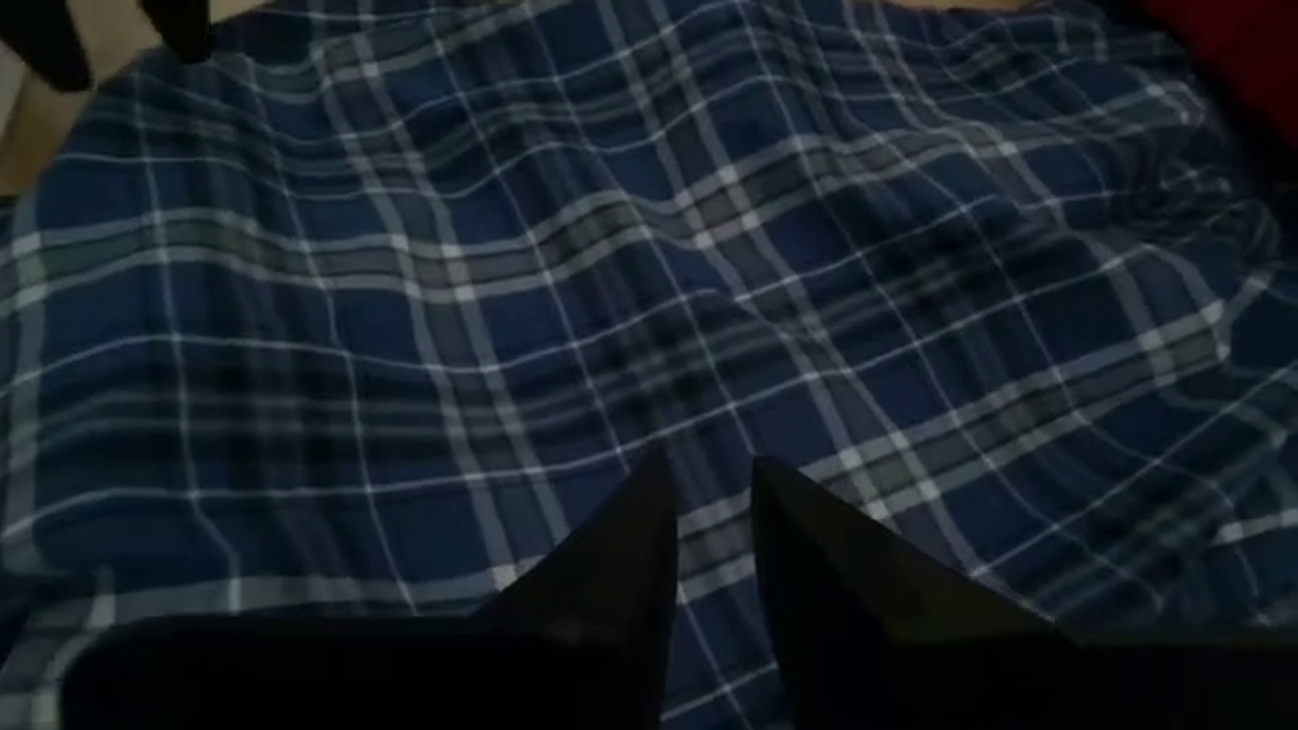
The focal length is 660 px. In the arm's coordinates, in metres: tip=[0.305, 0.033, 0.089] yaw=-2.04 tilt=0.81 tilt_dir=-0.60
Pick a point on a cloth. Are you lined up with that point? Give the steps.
Cloth: pixel (708, 516)
Spot straight below the gripper: (649, 566)
Gap right in the picture ≈ 0.018 m
Gap up in the picture ≈ 0.014 m
Picture right, in the arm's axes = (cos(yaw), sin(yaw)) = (cos(-2.04), sin(-2.04)) = (-0.452, -0.892)
Picture up, in the arm's axes = (-sin(yaw), cos(yaw)) = (0.892, -0.452)
Move = gap right * picture right + gap up * picture up = 0.018 * (-0.452, -0.892) + 0.014 * (0.892, -0.452) = (0.004, -0.022) m
New position = tip + move = (0.305, 0.033) + (0.004, -0.022) = (0.309, 0.011) m
Distance to move = sqrt(0.004^2 + (-0.022)^2) = 0.022 m
Lined up (within 0.02 m)? 0.022 >= 0.02, so no
